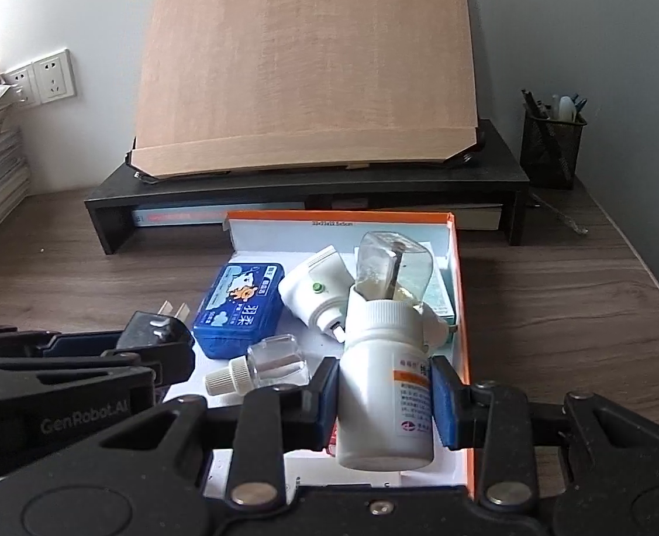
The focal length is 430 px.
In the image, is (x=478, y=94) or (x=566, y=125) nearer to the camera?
(x=566, y=125)

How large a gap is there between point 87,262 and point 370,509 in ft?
1.761

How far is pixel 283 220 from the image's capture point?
1.423ft

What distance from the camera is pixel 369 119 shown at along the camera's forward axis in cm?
43.2

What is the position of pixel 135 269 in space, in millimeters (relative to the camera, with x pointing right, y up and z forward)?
(-222, -2, 467)

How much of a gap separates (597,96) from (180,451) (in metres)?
0.668

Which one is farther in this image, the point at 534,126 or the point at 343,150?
the point at 534,126

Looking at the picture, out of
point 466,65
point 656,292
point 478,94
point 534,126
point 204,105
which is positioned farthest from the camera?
point 478,94

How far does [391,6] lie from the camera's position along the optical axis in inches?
16.57

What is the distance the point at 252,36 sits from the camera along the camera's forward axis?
44.4 centimetres

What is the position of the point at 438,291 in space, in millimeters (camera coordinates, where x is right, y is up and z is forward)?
(85, -18, 337)

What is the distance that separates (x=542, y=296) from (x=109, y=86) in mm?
667

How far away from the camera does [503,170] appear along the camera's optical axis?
406 mm

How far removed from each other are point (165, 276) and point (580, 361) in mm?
408

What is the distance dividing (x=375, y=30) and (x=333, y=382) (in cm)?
42.0

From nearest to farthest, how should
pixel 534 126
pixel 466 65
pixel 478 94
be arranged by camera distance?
1. pixel 466 65
2. pixel 534 126
3. pixel 478 94

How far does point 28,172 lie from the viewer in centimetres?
68.7

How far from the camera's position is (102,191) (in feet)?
1.530

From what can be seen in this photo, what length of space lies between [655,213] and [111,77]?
0.938 meters

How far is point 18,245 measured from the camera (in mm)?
554

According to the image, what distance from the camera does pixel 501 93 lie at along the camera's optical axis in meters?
0.539

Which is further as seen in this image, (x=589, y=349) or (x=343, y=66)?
(x=343, y=66)

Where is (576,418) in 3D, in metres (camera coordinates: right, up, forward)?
(0.049, -0.031, 0.074)
